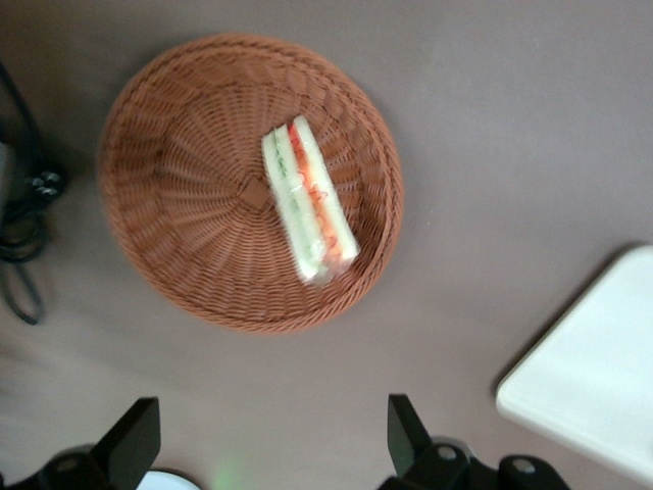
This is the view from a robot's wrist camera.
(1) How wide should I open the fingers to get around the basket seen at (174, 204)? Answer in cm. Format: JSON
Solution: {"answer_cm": 28.4}
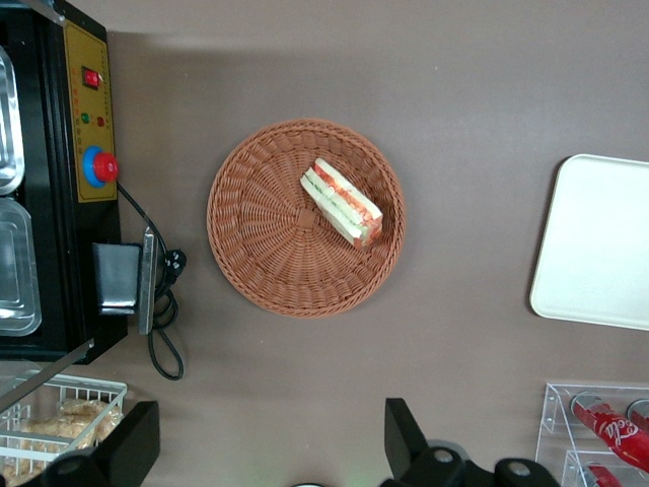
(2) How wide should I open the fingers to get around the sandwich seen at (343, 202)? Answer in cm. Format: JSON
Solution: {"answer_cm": 5.8}
